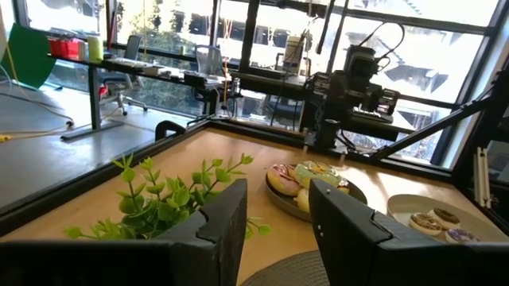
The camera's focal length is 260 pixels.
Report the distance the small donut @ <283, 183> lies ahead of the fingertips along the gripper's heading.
32.8 centimeters

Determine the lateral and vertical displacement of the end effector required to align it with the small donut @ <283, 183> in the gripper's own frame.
right 3.8 centimeters and down 17.2 centimeters

